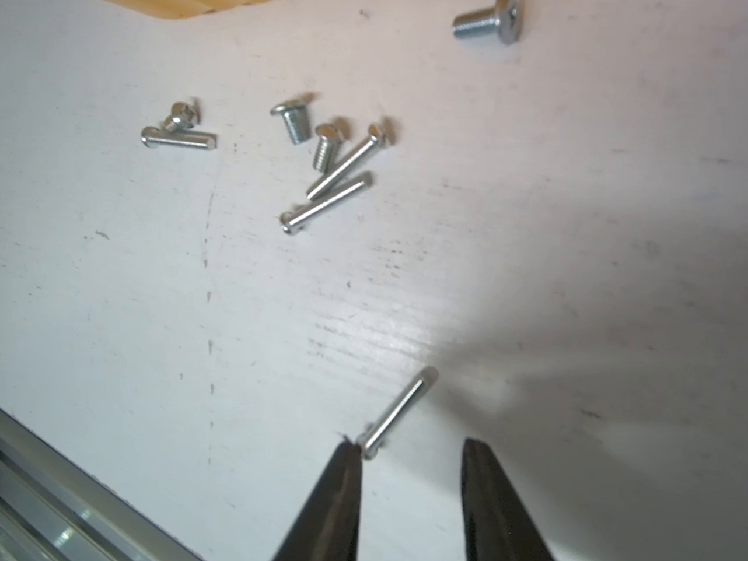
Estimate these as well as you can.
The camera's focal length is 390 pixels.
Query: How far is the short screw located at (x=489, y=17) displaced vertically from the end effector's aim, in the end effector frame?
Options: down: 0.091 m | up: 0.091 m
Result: up: 0.091 m
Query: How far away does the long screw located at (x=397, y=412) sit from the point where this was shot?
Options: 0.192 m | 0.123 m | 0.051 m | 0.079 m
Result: 0.123 m
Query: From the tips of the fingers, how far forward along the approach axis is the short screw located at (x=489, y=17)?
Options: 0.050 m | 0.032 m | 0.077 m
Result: 0.050 m
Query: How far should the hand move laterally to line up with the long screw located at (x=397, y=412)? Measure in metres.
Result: left: 0.002 m
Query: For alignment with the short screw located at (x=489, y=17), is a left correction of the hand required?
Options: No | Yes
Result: No
